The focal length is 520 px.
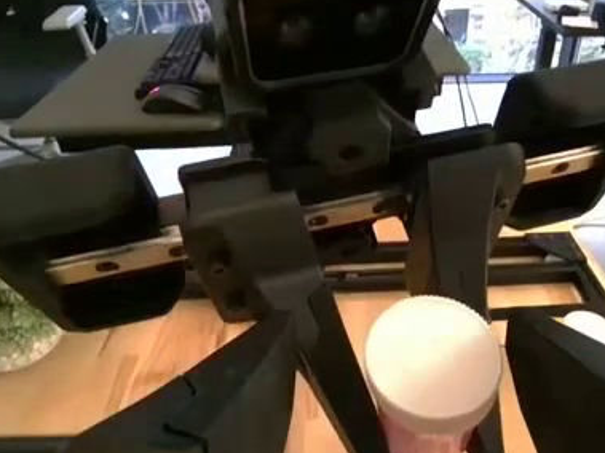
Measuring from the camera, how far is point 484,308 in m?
0.145

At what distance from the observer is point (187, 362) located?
545 mm

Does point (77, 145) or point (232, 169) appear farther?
point (77, 145)

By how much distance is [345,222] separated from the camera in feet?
0.519

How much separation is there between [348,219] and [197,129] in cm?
80.3

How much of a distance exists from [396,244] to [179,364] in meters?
0.293

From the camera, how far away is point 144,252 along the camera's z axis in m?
0.156

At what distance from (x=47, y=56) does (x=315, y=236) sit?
268.1 centimetres

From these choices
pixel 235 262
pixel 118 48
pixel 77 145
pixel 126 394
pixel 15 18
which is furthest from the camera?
pixel 15 18

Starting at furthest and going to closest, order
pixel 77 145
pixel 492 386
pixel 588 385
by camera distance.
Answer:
1. pixel 77 145
2. pixel 492 386
3. pixel 588 385

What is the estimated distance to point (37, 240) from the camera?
14.2cm

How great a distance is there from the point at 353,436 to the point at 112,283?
0.299ft

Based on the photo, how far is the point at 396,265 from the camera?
0.630m

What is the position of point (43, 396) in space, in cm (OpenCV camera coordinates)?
(-24.9, 16.5, 52.4)

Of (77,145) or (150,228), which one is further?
(77,145)

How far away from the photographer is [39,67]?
2.510 m

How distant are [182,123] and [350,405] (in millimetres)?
847

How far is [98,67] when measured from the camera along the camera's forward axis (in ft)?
3.898

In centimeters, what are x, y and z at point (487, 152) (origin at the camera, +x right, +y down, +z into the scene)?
(5.5, -2.2, 14.9)

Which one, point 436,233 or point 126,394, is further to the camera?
point 126,394

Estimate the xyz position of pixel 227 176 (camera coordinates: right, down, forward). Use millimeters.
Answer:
(-20, -13, 143)

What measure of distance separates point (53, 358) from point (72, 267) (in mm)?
472

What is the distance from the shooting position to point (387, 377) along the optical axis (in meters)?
0.093
